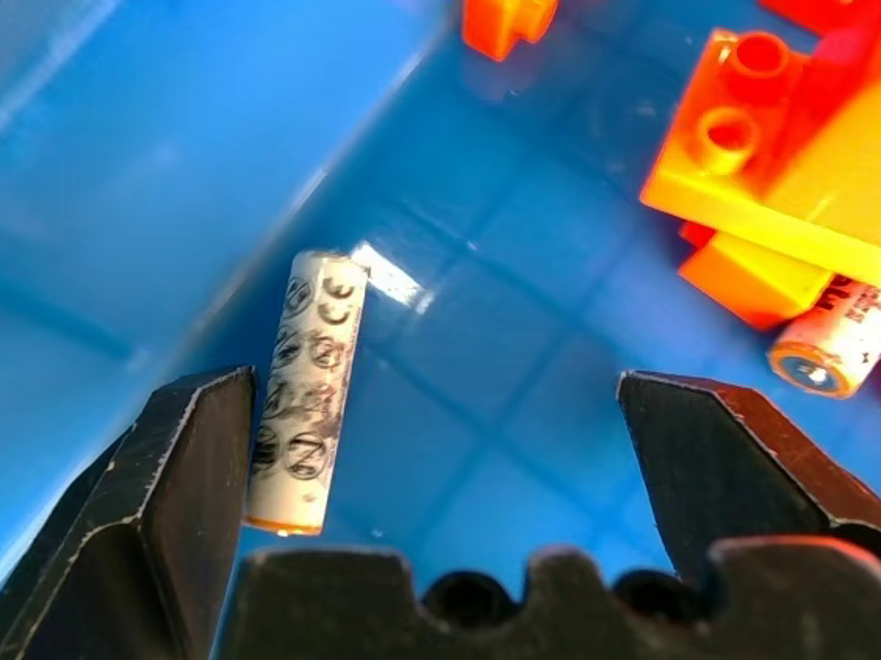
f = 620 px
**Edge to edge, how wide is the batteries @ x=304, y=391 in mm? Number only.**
14

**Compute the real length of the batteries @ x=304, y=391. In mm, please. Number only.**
49

